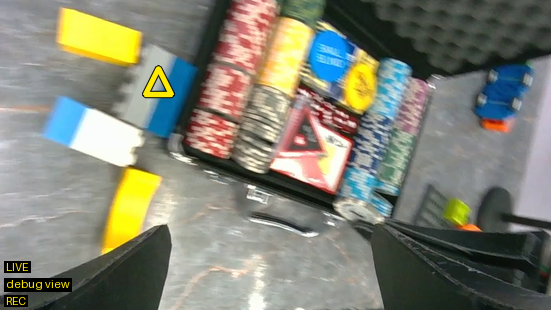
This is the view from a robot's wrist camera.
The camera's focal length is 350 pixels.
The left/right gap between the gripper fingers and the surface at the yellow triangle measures 90 mm to the left.
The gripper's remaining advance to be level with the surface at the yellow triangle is 163 mm.
